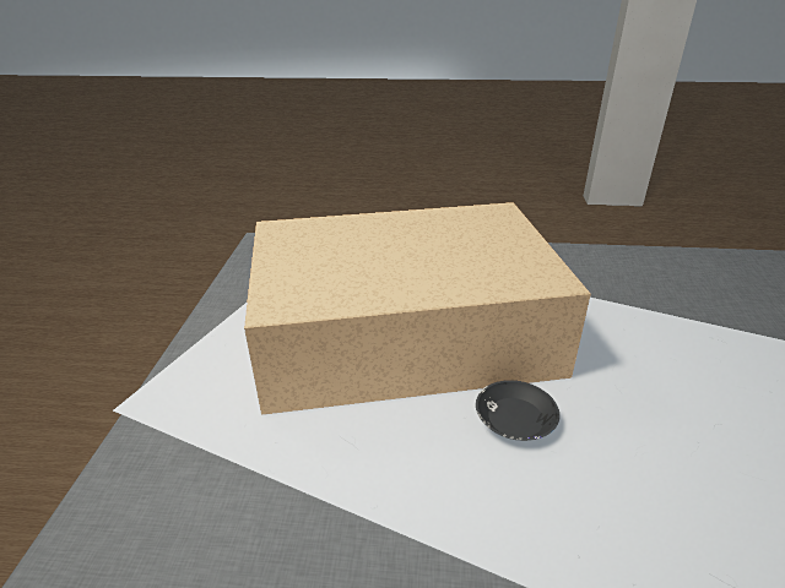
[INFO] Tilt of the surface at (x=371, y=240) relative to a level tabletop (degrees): 0
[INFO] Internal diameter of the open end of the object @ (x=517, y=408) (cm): 5.1
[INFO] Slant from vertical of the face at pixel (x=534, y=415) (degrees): 89
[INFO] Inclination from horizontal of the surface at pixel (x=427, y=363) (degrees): 90
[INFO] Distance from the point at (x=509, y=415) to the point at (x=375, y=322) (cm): 11.1
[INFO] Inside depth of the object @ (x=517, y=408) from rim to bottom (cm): 0.8
